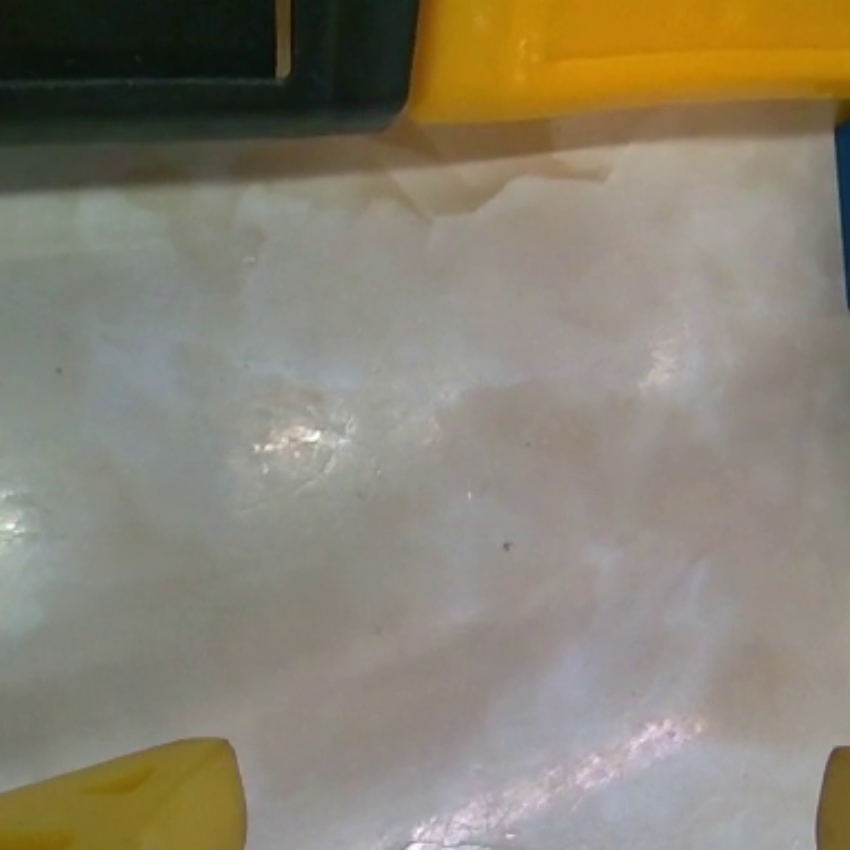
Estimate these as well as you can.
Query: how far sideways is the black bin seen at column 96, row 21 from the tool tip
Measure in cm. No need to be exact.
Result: Left: 5 cm.
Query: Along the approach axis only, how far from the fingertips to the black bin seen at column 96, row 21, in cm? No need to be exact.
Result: 3 cm.
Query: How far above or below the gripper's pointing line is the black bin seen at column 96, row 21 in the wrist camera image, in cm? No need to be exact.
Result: Up: 7 cm.
